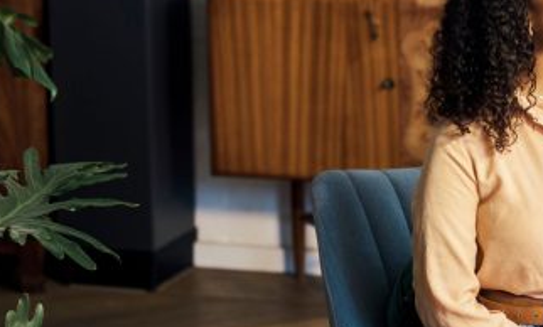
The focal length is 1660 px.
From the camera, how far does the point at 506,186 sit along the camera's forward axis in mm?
2328

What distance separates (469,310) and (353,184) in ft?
1.21

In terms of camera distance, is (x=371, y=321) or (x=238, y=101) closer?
(x=371, y=321)

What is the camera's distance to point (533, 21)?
2406 millimetres

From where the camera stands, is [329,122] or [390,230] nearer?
[390,230]

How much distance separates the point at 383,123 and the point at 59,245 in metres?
1.93

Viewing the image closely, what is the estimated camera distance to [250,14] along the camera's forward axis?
4.34m

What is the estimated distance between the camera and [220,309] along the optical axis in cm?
446

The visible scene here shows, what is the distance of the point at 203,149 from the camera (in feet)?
15.9

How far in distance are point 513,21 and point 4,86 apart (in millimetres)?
2476

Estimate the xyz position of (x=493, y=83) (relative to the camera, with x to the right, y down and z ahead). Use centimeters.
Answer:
(31, -11, 235)

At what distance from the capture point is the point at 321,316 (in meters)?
4.40

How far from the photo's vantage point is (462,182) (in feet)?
7.65

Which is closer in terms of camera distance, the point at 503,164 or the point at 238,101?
the point at 503,164

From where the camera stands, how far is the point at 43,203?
8.47 feet

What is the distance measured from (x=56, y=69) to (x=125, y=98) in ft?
0.71

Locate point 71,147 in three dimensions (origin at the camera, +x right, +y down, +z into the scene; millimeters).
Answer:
(-549, -44, 4609)

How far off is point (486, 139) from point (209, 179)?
2.56m

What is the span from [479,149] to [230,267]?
258cm

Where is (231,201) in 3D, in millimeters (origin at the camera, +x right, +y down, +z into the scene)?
(-115, 110, 4856)

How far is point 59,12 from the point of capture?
4.54 meters
